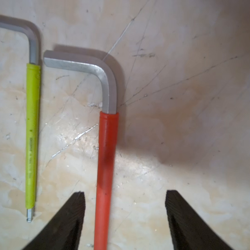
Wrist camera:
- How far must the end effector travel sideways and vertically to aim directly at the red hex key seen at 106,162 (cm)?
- 1.3 centimetres to the left, 1.4 centimetres up.
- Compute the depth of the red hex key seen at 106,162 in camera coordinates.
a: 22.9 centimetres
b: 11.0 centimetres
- b: 11.0 centimetres
